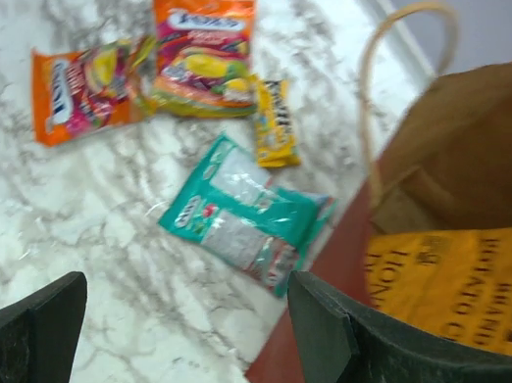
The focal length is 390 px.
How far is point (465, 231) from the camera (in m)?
0.34
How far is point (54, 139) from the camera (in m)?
0.46
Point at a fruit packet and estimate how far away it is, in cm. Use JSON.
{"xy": [204, 32], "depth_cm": 48.7}
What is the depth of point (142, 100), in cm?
44.7
